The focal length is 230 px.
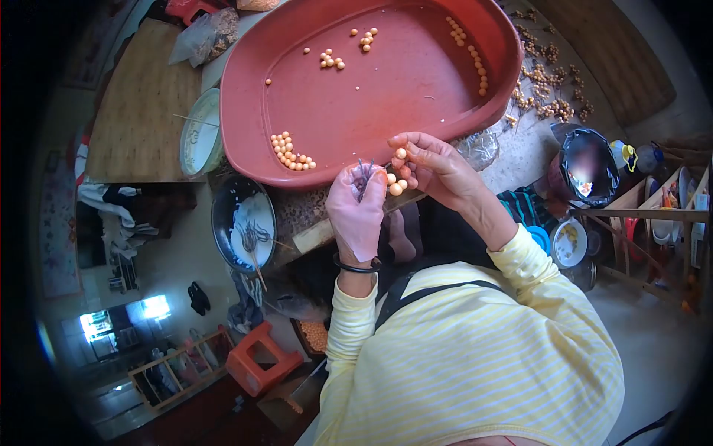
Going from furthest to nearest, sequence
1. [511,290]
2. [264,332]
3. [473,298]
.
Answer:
[264,332] > [511,290] > [473,298]

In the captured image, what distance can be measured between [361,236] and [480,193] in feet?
0.52

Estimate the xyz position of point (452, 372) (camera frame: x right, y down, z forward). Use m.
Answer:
(0.070, 0.142, 0.176)

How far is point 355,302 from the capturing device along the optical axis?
0.943ft

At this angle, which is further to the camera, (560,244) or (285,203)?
(560,244)

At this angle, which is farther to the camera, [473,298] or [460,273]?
[460,273]

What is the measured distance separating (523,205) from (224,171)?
2.629 ft

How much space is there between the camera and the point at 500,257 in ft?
1.01

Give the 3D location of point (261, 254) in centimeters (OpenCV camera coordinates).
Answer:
(-24.3, 6.4, 42.4)

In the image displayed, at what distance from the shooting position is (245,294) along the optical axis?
91.5 centimetres

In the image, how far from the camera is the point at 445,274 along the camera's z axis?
350 millimetres

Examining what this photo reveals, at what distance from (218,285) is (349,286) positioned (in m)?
1.39

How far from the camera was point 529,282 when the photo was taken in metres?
0.29

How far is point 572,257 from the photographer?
1.933 ft

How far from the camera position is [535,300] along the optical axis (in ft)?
0.84

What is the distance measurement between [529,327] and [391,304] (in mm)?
218

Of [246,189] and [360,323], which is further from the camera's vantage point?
[246,189]

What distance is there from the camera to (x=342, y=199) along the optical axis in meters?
0.26

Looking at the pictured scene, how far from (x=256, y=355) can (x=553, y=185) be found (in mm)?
1783

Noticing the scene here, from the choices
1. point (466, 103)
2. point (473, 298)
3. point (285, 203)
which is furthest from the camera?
point (285, 203)

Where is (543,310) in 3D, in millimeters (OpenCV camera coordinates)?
(225, 119, 235)

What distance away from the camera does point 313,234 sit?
1.309 ft

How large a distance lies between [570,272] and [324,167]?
87.9 cm
